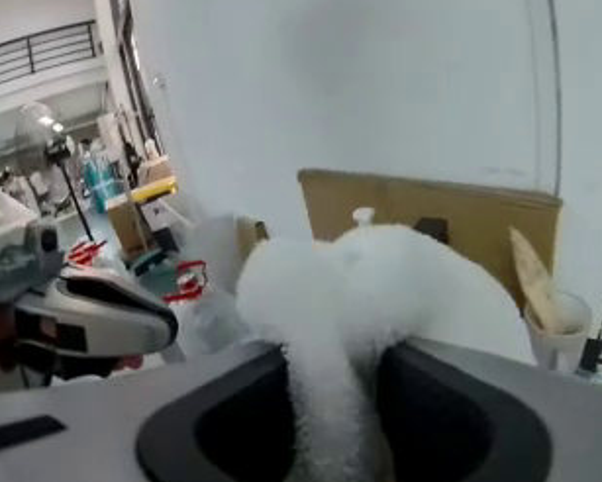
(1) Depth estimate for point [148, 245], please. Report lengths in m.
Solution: Approximately 2.44m.
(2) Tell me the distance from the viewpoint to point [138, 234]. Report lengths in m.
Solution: It's 2.51m away.
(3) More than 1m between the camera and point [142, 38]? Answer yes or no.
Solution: Yes
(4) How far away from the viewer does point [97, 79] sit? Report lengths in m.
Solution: It's roughly 5.25m from the lens.
